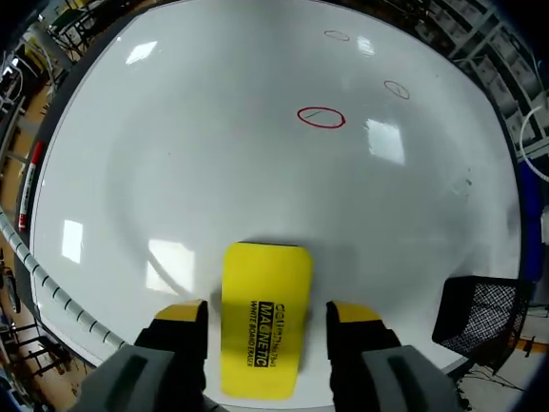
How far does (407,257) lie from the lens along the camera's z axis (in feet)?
0.453

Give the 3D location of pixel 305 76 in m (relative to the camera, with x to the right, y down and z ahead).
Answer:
(0.031, -0.125, 0.163)

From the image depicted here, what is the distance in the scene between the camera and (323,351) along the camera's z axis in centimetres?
12.0

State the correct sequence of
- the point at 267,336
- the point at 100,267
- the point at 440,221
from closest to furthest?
the point at 267,336, the point at 100,267, the point at 440,221

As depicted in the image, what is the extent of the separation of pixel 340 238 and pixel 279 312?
68 millimetres

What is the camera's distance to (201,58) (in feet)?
0.529

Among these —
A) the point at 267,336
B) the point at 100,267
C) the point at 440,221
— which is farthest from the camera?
the point at 440,221

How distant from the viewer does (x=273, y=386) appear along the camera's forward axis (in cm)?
8.8

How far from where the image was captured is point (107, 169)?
0.133 meters

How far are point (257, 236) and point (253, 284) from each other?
0.038 meters

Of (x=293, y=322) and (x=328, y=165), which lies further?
(x=328, y=165)

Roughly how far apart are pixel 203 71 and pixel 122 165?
11.7 centimetres

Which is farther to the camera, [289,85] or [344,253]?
[289,85]

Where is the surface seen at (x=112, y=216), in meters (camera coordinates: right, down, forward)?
(-0.133, 0.007, 0.126)

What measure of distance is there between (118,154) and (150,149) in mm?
38

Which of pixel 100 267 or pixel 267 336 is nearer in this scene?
pixel 267 336

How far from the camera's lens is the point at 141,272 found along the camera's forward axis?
121mm

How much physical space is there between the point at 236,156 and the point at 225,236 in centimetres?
5.8

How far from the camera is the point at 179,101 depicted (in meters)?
0.149

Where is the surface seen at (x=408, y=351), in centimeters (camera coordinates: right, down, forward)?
(5.0, 5.2, 4.6)

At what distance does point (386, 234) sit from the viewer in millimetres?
140

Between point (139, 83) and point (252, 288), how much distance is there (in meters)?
0.232

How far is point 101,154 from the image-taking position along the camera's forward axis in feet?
0.442
